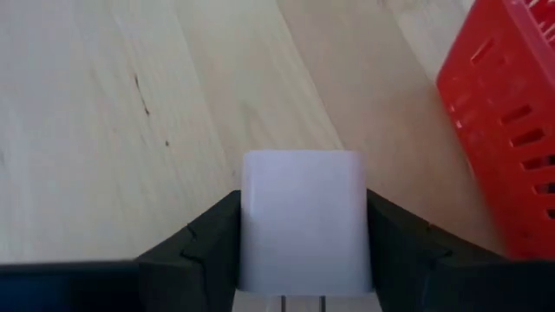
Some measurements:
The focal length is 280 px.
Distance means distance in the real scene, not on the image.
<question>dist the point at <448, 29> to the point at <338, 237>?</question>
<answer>About 108 millimetres apart.</answer>
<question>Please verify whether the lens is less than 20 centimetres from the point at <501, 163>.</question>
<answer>yep</answer>
